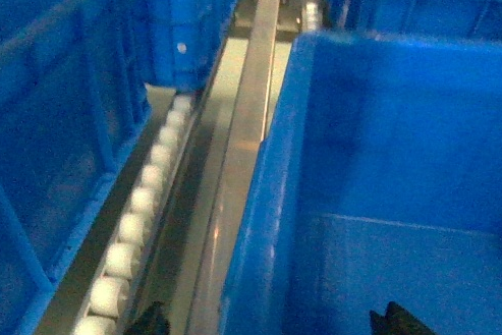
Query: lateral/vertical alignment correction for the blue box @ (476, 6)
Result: 20.9cm right and 5.4cm up.
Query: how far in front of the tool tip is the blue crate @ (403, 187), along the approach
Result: Around 22.4cm.
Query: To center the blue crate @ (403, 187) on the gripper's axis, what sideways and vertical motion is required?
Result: 12.4cm right and 7.0cm down.
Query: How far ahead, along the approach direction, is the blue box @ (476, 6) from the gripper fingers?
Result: Around 34.8cm.
